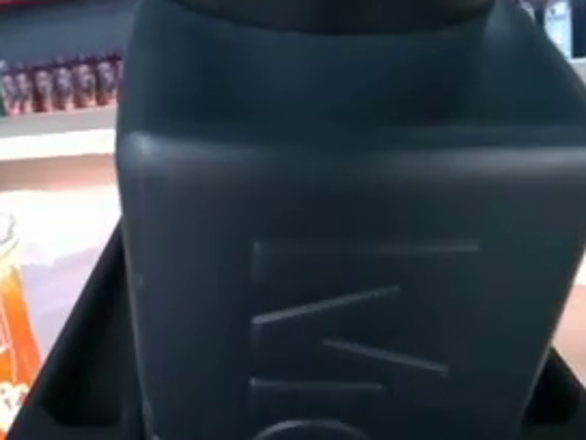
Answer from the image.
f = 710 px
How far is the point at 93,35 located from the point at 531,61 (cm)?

225.2 cm

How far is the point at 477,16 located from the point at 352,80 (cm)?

1.6 cm

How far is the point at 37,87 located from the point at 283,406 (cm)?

207.5 cm

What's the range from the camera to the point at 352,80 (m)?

0.054 m

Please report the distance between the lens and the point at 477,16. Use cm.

6.3 cm

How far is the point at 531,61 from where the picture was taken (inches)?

2.3 in

